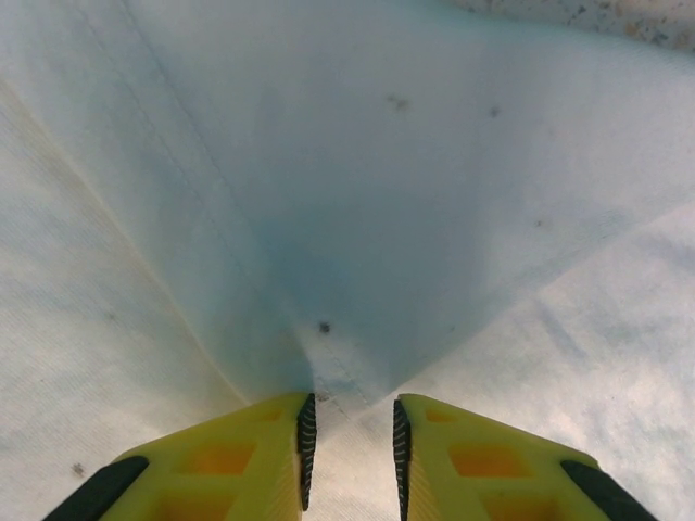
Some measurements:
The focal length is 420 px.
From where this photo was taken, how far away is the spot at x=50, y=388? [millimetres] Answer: about 84 mm
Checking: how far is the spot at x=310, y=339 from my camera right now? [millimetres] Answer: about 94 mm
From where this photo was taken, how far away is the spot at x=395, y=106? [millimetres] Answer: about 86 mm
